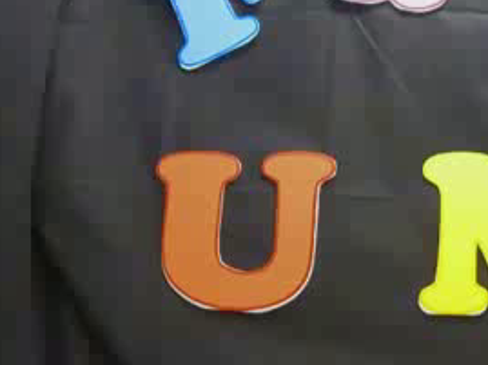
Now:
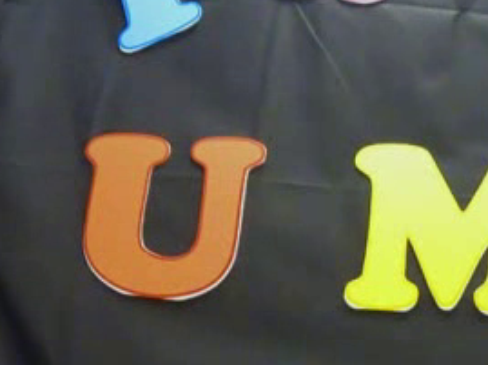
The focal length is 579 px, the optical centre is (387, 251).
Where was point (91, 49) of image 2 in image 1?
[151, 68]
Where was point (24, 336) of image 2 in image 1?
[108, 351]
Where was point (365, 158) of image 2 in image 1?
[432, 167]
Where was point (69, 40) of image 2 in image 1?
[128, 59]
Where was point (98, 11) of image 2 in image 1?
[154, 28]
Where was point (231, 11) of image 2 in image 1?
[288, 24]
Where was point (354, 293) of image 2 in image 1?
[428, 299]
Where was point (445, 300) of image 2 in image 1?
out of view
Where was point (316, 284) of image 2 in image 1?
[391, 291]
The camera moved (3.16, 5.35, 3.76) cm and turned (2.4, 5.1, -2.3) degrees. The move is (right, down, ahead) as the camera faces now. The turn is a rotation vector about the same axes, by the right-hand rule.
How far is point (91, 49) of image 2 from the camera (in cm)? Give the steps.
Match in image 1: (151, 68)
Lens distortion: too large to triangulate
Depth by eye ≈ 88.7 cm
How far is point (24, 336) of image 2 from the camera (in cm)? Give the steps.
Match in image 1: (108, 351)
Lens distortion: too large to triangulate
Depth by eye ≈ 82.2 cm
